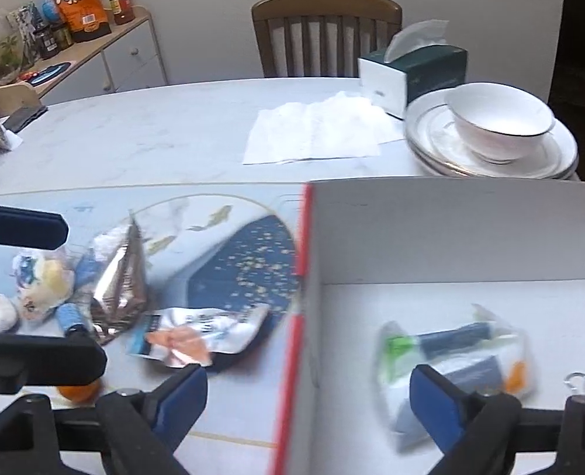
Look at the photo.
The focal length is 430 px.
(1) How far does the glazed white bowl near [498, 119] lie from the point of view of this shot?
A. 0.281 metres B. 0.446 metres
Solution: B
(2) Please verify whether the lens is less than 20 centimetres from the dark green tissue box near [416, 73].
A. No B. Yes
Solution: A
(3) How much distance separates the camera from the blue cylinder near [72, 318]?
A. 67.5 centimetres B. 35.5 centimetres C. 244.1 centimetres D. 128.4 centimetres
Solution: B
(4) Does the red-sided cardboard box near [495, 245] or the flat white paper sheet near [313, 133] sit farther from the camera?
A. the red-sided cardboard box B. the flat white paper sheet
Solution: B
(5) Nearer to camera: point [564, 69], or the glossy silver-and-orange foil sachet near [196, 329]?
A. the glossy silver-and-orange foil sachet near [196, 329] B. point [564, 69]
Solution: A
